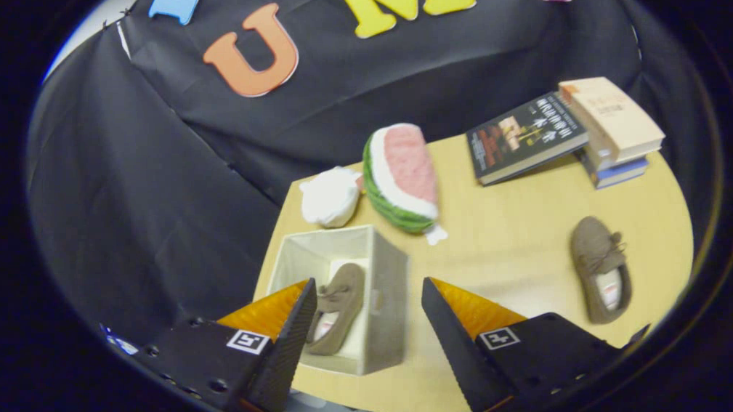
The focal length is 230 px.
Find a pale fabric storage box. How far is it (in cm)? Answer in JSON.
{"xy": [314, 252], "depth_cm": 45.5}
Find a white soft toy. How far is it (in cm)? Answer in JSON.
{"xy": [330, 192], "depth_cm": 52.4}
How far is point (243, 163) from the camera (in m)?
0.891
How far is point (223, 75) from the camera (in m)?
0.619
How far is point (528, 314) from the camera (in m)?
0.250
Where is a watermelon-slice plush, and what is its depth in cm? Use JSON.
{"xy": [399, 177], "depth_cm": 43.5}
